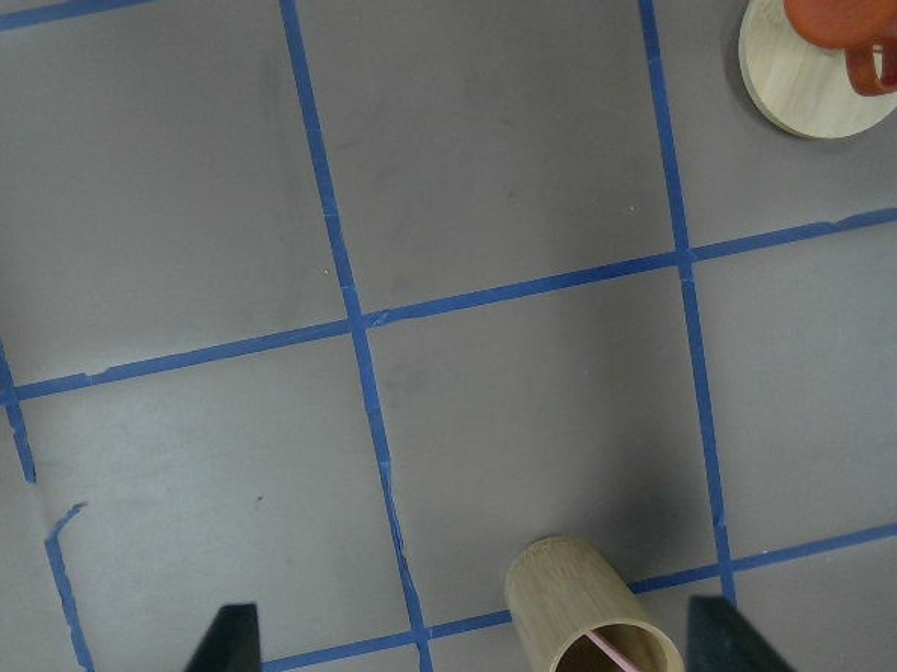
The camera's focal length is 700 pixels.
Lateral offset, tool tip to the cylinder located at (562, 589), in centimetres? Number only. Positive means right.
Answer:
8.0
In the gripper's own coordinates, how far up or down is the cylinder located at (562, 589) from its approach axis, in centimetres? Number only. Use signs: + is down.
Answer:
11.4
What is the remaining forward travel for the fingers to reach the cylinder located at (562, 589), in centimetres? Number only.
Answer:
27.9
